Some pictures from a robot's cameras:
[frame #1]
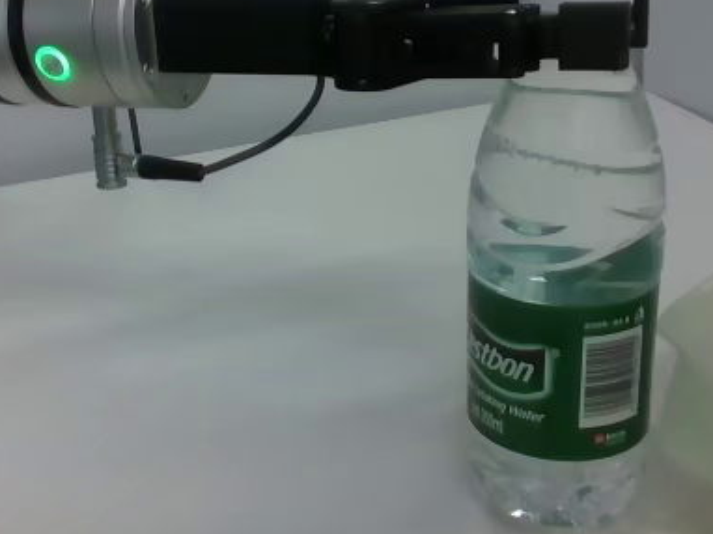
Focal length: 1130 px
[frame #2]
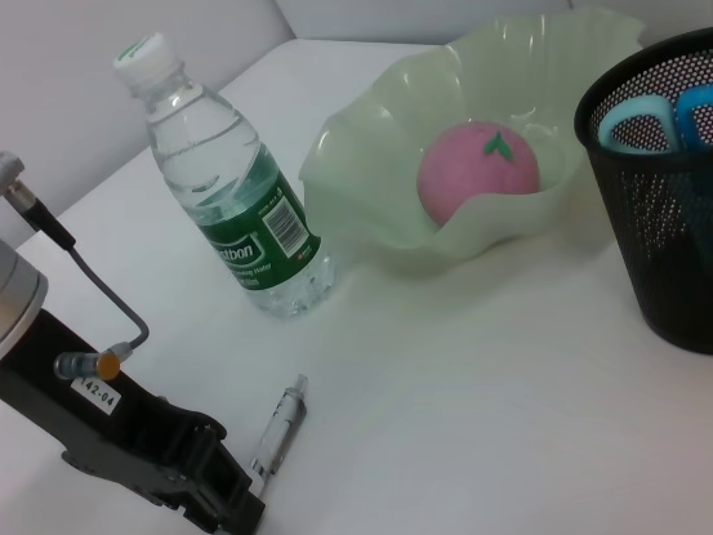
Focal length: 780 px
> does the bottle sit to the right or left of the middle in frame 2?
left
